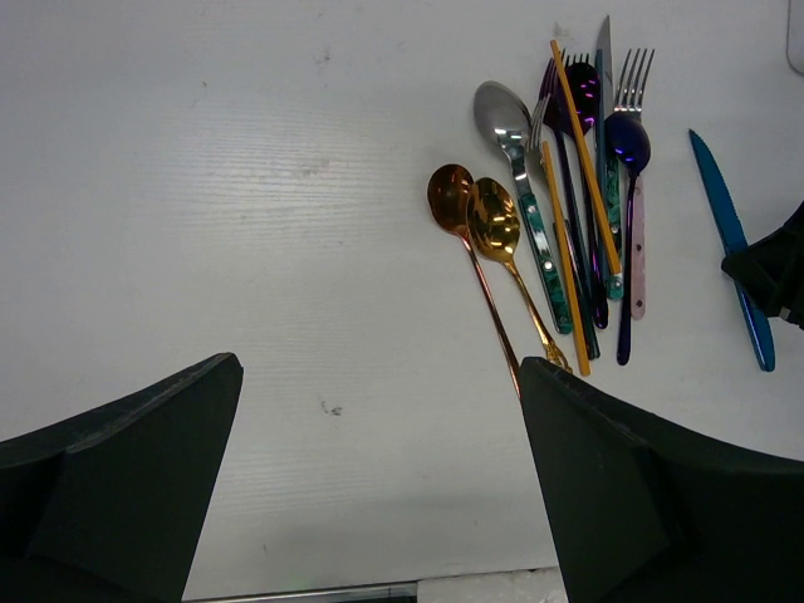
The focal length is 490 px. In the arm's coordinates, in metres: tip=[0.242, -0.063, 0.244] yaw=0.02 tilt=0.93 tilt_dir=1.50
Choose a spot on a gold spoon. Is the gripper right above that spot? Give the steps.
Gold spoon: pixel (493, 219)
Spot straight below the gripper: (352, 342)
Error right in the image ≈ 0.099 m
Error up in the image ≈ 0.091 m
Image right, in the arm's axes = (cos(yaw), sin(yaw)) = (cos(0.02), sin(0.02)) = (1.000, 0.020)
Image up, in the arm's axes = (-sin(yaw), cos(yaw)) = (-0.020, 1.000)
Move = error right × image right + error up × image up = 0.099 × (1.000, 0.020) + 0.091 × (-0.020, 1.000) = (0.097, 0.093) m
Target = tip + move = (0.242, -0.063) + (0.097, 0.093) = (0.339, 0.030) m
Length of the move = √(0.097² + 0.093²) = 0.134 m
Lined up (within 0.02 m)? 0.134 ≥ 0.02, so no
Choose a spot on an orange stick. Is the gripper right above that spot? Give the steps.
Orange stick: pixel (601, 216)
Spot straight below the gripper: (352, 342)
Error right in the image ≈ 0.192 m
Error up in the image ≈ 0.101 m
Image right, in the arm's axes = (cos(yaw), sin(yaw)) = (cos(0.02), sin(0.02)) = (1.000, 0.020)
Image up, in the arm's axes = (-sin(yaw), cos(yaw)) = (-0.020, 1.000)
Move = error right × image right + error up × image up = 0.192 × (1.000, 0.020) + 0.101 × (-0.020, 1.000) = (0.190, 0.105) m
Target = tip + move = (0.242, -0.063) + (0.190, 0.105) = (0.432, 0.042) m
Length of the move = √(0.190² + 0.105²) = 0.217 m
Lined up (within 0.02 m)? 0.217 ≥ 0.02, so no
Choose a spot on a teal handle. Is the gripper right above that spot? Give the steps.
Teal handle: pixel (534, 225)
Spot straight below the gripper: (352, 342)
Error right in the image ≈ 0.141 m
Error up in the image ≈ 0.093 m
Image right, in the arm's axes = (cos(yaw), sin(yaw)) = (cos(0.02), sin(0.02)) = (1.000, 0.020)
Image up, in the arm's axes = (-sin(yaw), cos(yaw)) = (-0.020, 1.000)
Move = error right × image right + error up × image up = 0.141 × (1.000, 0.020) + 0.093 × (-0.020, 1.000) = (0.139, 0.096) m
Target = tip + move = (0.242, -0.063) + (0.139, 0.096) = (0.381, 0.033) m
Length of the move = √(0.139² + 0.096²) = 0.169 m
Lined up (within 0.02 m)? 0.169 ≥ 0.02, so no
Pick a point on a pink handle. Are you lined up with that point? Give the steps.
Pink handle: pixel (637, 244)
Spot straight below the gripper: (352, 342)
Error right in the image ≈ 0.230 m
Error up in the image ≈ 0.081 m
Image right, in the arm's axes = (cos(yaw), sin(yaw)) = (cos(0.02), sin(0.02)) = (1.000, 0.020)
Image up, in the arm's axes = (-sin(yaw), cos(yaw)) = (-0.020, 1.000)
Move = error right × image right + error up × image up = 0.230 × (1.000, 0.020) + 0.081 × (-0.020, 1.000) = (0.228, 0.086) m
Target = tip + move = (0.242, -0.063) + (0.228, 0.086) = (0.470, 0.023) m
Length of the move = √(0.228² + 0.086²) = 0.244 m
Lined up (within 0.02 m)? 0.244 ≥ 0.02, so no
